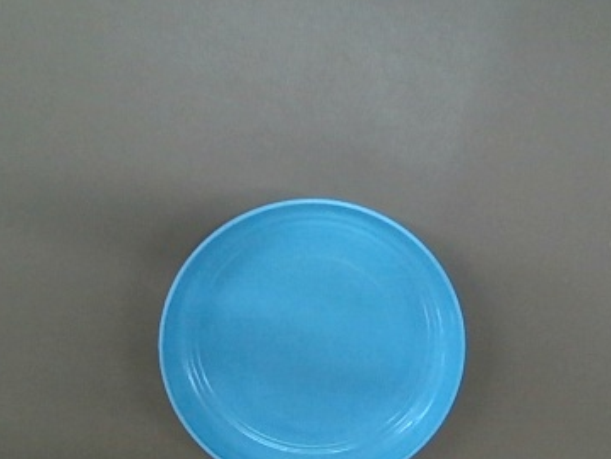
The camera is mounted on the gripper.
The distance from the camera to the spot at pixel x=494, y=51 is 420 millimetres.
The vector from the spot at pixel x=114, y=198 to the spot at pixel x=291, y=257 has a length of 121 millimetres.
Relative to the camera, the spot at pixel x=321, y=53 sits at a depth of 420 millimetres.
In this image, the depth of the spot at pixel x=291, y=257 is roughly 433 millimetres.
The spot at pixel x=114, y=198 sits 433 millimetres from the camera.
